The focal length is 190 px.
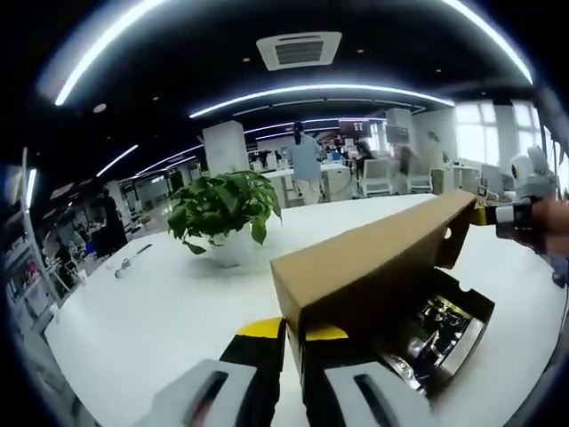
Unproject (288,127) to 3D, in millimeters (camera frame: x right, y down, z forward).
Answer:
(-122, -3042, 4961)

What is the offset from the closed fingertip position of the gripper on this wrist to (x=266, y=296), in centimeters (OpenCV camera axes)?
(-6.1, 10.9, 30.3)

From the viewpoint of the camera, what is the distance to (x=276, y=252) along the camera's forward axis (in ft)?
2.042

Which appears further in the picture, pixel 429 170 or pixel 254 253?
pixel 429 170

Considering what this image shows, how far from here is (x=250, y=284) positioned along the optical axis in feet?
1.581

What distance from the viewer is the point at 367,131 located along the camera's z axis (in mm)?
2645

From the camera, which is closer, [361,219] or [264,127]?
[361,219]

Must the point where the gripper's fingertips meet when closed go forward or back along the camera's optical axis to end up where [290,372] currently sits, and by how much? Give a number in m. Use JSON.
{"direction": "forward", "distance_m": 0.115}

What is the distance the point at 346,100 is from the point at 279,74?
2173 millimetres

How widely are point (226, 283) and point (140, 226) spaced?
5465 millimetres

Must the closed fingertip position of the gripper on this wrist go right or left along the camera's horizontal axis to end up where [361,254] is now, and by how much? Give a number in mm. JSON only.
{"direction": "right", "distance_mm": 41}

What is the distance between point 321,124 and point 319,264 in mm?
5721

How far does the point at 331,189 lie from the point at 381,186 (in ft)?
2.819

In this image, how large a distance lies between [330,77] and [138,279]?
13.686 ft

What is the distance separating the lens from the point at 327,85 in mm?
2976

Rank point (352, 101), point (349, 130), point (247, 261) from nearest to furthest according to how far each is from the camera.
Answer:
point (247, 261), point (349, 130), point (352, 101)

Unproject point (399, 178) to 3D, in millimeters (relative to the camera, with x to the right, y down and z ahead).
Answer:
(1718, -834, 2574)

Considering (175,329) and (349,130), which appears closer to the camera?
(175,329)

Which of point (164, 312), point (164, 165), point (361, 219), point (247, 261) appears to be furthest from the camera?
point (164, 165)

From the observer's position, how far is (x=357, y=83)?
286.5cm

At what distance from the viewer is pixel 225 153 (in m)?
4.671

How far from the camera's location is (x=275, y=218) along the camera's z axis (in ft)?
3.081

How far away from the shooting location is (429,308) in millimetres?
224

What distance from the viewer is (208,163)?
15.260ft

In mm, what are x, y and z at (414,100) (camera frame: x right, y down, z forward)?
(3204, -3417, 3216)

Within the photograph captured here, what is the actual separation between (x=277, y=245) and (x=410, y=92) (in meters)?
4.751

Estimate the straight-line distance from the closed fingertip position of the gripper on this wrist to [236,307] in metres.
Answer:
0.332
